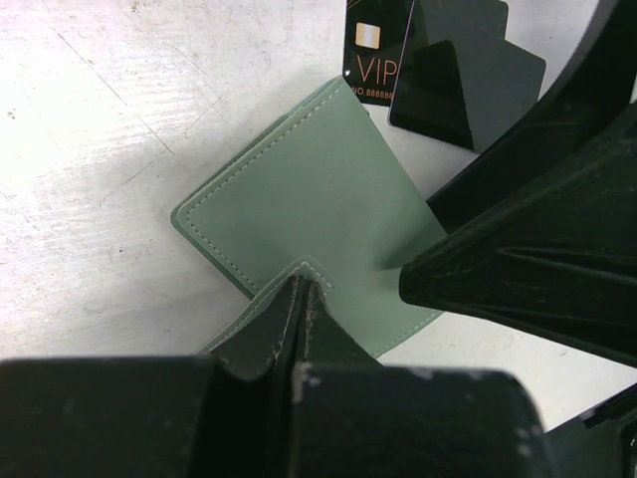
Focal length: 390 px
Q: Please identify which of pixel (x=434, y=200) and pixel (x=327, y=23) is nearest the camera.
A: pixel (x=327, y=23)
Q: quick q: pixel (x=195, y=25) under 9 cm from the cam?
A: nope
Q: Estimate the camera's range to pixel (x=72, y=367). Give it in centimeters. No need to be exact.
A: about 3 cm
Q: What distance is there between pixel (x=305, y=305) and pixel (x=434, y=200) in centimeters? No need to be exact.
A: about 9 cm
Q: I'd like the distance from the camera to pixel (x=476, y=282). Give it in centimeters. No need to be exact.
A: about 12 cm
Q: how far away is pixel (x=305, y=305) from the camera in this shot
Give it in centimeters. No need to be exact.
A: about 11 cm
